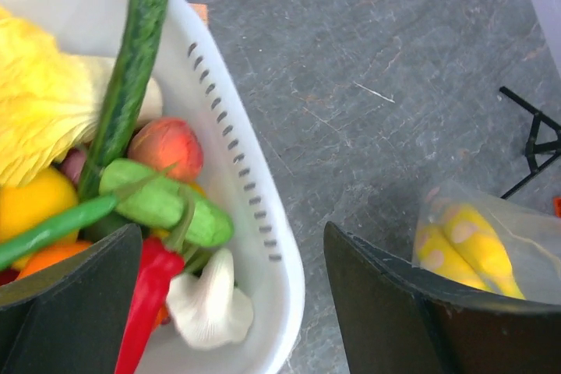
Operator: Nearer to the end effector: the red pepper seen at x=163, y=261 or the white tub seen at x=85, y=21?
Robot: red pepper
